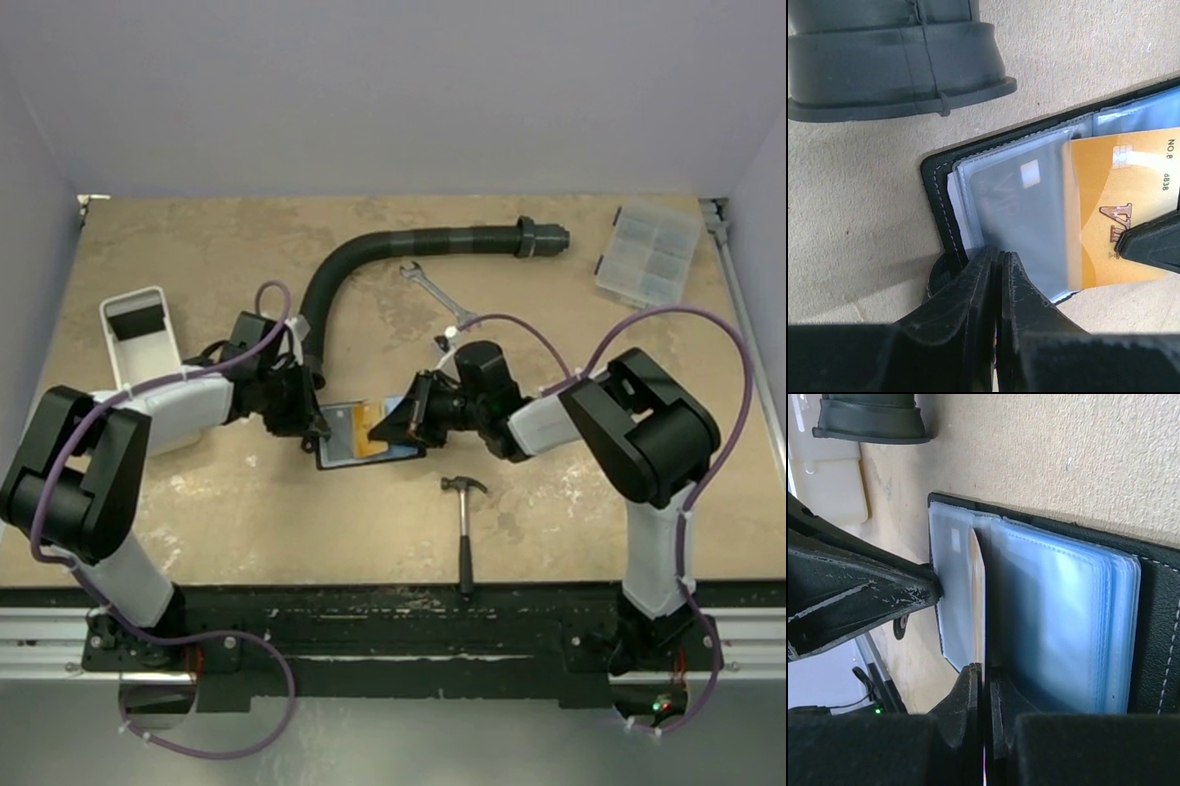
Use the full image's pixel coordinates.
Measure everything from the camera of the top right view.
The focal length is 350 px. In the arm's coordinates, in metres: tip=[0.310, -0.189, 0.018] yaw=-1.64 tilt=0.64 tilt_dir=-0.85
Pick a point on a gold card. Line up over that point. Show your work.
Gold card: at (1131, 204)
Where the gripper would land: (988, 245)
Gap right in the picture: about 0.065 m
Gap up in the picture: about 0.015 m
Picture right, in the arm's axes = (cos(yaw), sin(yaw)) = (cos(-1.64), sin(-1.64)) = (-0.069, -0.998)
Picture up, in the arm's axes = (-sin(yaw), cos(yaw)) = (0.998, -0.069)
Move = gap right * picture right + gap up * picture up = 0.065 * (-0.069, -0.998) + 0.015 * (0.998, -0.069) = (0.010, -0.066) m
Goal = tip + move = (0.310, -0.189) + (0.010, -0.066) = (0.320, -0.255) m
Distance to move = sqrt(0.010^2 + (-0.066)^2) = 0.067 m
Lined up before moving (within 0.02 m)? 0.067 >= 0.02, so no
